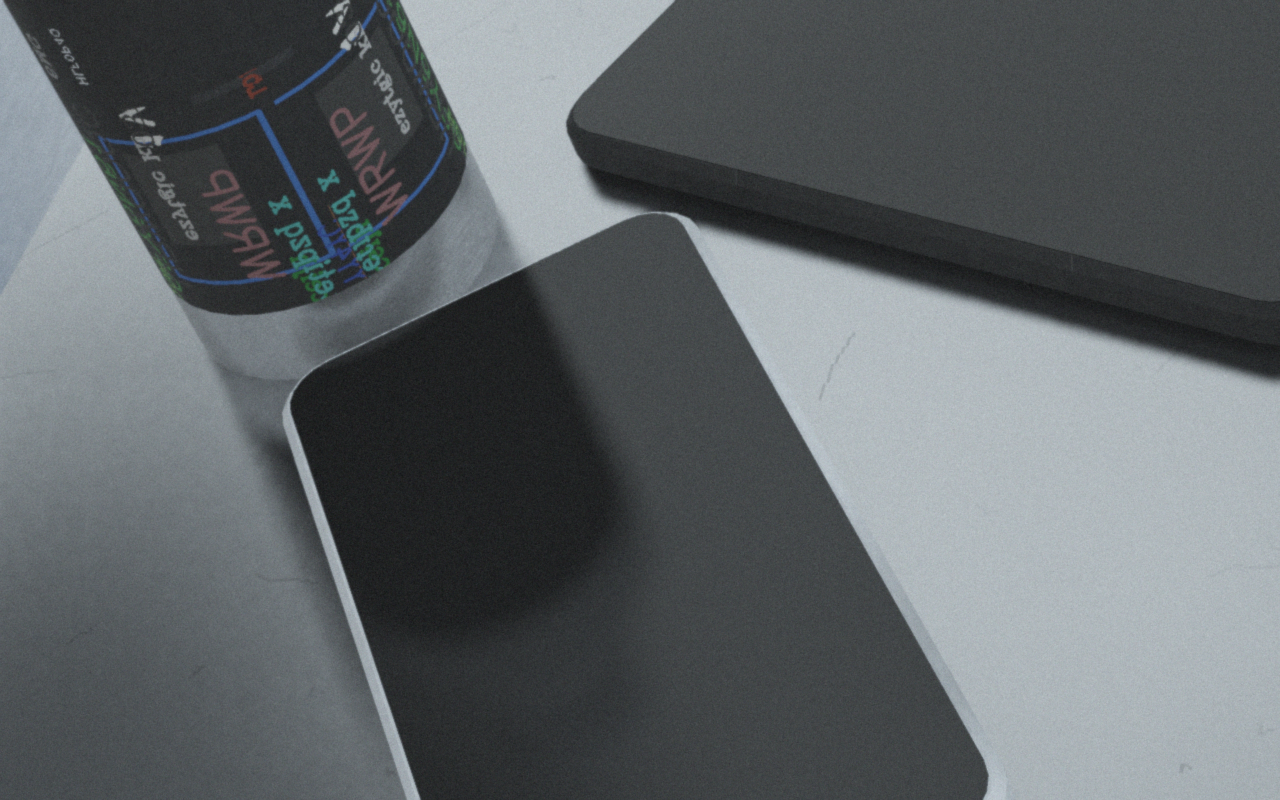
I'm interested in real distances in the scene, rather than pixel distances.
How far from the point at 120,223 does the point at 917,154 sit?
0.533 ft

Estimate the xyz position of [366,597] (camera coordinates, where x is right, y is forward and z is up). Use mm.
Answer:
(-41, 456, -29)

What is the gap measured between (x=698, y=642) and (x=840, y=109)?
0.383 feet

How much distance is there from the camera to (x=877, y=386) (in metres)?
0.465

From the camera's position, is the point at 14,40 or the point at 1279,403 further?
the point at 14,40

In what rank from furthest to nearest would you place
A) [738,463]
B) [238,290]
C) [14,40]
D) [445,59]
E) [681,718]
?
[14,40] → [445,59] → [238,290] → [738,463] → [681,718]

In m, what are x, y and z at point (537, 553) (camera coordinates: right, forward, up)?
(-0.015, 0.450, -0.023)

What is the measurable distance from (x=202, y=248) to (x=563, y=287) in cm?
5.9

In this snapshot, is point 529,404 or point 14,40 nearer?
point 529,404

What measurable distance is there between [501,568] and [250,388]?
0.282 feet

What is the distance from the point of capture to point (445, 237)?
0.512 metres

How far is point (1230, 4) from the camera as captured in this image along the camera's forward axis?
0.490 metres

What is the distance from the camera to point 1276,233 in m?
0.447

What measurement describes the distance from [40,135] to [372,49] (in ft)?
4.728

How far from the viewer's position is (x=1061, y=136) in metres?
0.480

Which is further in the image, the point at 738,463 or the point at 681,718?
the point at 738,463

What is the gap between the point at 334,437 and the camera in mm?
487

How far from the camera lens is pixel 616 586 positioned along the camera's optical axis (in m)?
0.440

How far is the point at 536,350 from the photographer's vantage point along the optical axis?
48.6cm

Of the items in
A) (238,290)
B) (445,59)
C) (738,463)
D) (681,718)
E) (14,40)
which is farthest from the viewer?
(14,40)

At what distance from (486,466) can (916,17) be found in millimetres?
113

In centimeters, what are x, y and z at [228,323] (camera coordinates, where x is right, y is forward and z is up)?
(-6.9, 51.2, 1.3)

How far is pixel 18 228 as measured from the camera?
5.970 ft
